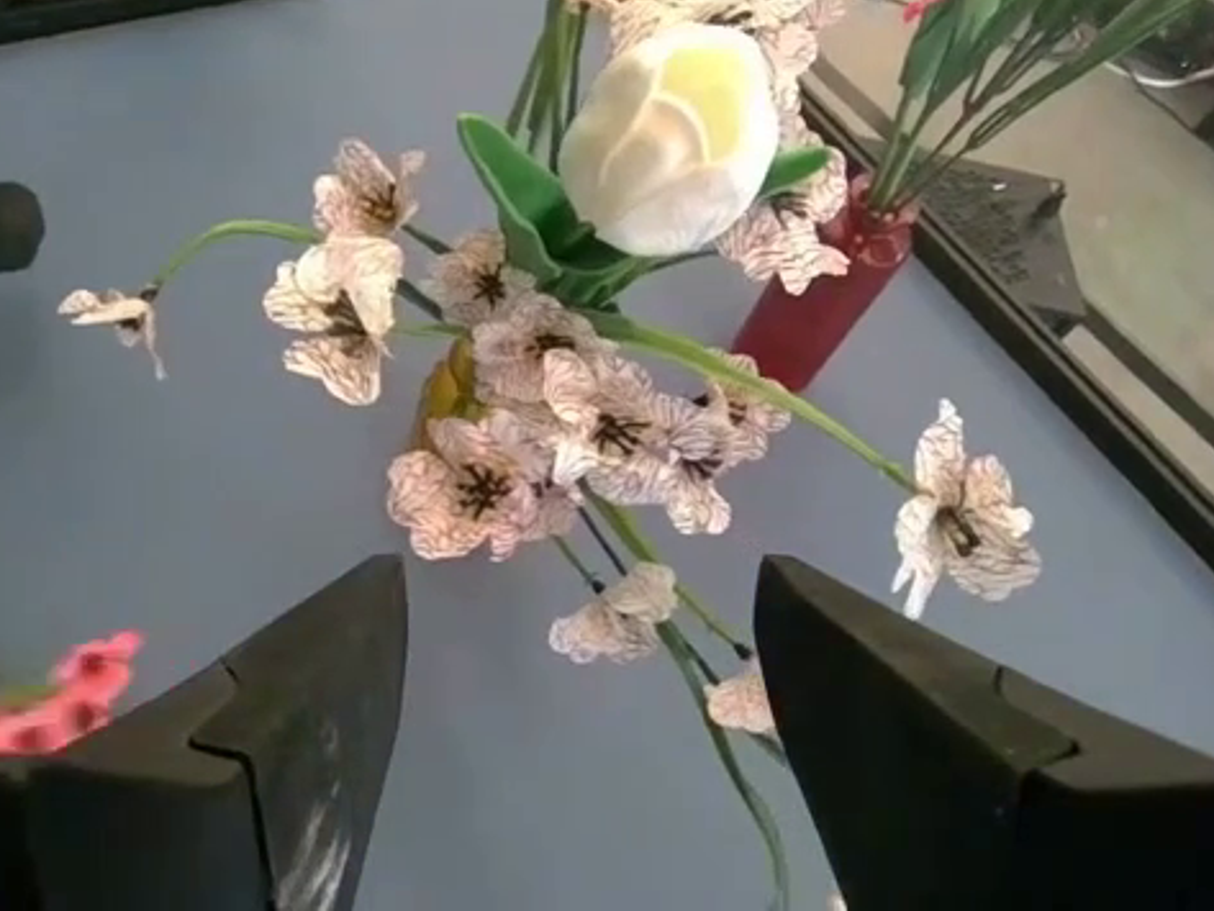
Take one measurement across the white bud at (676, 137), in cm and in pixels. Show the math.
Real size ≈ 3.1 cm
Edges: (589, 94), (761, 180)
Size in the image = √((761 - 589)² + (180 - 94)²) = 192 px
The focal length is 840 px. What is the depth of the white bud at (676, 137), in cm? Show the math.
Distance = focal length · real size / size in the image = 840 · 3.1 / 192 = 13.6 cm
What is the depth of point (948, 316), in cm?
55.3
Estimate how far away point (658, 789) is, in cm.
37.8
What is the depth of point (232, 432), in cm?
43.5
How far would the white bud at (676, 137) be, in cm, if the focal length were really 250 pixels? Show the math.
Distance = focal length · real size / size in the image = 250 · 3.1 / 192 = 4.0 cm
